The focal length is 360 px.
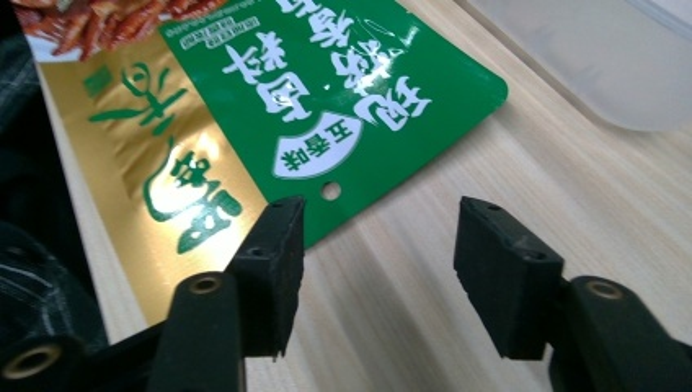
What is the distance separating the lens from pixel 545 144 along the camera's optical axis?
0.140 metres

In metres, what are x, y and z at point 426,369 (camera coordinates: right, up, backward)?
(0.026, -0.055, -0.112)

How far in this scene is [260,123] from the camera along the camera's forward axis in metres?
0.149

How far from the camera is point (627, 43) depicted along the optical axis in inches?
4.38

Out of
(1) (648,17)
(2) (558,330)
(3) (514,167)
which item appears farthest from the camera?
(3) (514,167)

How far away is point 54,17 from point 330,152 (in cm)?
16.1

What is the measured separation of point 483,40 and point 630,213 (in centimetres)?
9.6

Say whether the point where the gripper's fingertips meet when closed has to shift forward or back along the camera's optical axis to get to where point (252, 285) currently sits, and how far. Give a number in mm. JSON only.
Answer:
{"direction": "back", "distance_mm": 46}

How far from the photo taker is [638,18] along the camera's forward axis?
0.340ft

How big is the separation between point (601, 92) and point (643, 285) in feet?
0.228

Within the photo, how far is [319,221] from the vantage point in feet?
0.437

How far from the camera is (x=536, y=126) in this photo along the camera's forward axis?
14.4 cm

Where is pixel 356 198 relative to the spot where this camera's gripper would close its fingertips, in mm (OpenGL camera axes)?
(-5, 6, -23)

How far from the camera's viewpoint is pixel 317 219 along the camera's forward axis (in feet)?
0.437

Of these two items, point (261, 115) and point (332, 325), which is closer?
point (332, 325)

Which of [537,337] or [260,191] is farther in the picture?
[260,191]

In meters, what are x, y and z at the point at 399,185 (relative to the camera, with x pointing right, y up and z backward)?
(0.021, 0.004, -0.139)

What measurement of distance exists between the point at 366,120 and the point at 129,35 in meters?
0.125

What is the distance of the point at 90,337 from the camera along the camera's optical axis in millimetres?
158

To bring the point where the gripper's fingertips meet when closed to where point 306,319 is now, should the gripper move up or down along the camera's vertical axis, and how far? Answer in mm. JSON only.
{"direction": "down", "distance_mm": 36}

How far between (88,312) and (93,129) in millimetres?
83

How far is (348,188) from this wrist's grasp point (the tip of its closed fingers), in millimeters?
27

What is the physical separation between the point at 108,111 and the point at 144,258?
7.2cm

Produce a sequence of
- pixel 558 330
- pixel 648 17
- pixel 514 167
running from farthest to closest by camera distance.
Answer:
pixel 514 167
pixel 648 17
pixel 558 330

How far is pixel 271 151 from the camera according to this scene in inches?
5.67

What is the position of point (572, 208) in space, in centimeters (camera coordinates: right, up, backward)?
(8.3, -0.5, -12.9)

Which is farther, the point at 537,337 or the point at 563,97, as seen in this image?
the point at 563,97
